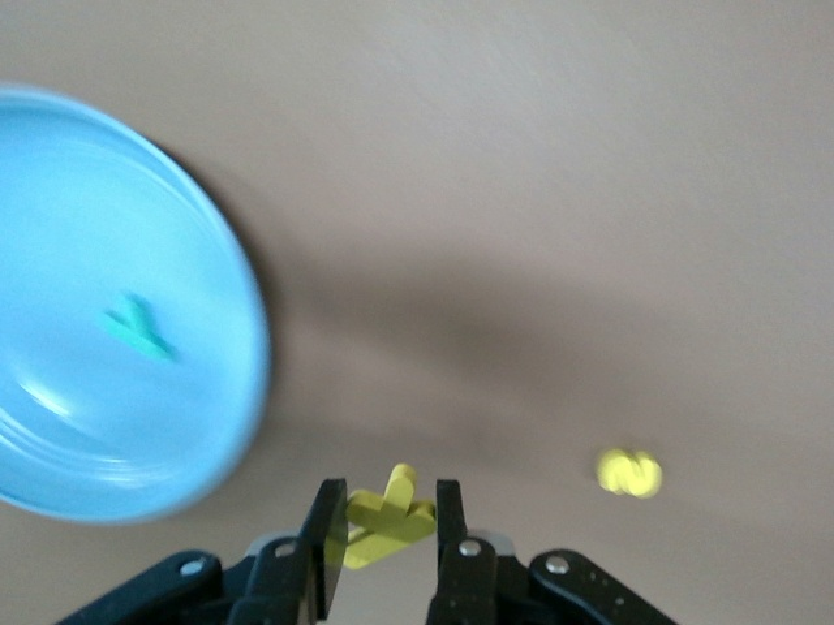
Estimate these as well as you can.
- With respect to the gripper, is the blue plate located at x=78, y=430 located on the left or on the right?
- The blue plate located at x=78, y=430? left.
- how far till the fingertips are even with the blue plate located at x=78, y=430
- 3.7 inches forward.
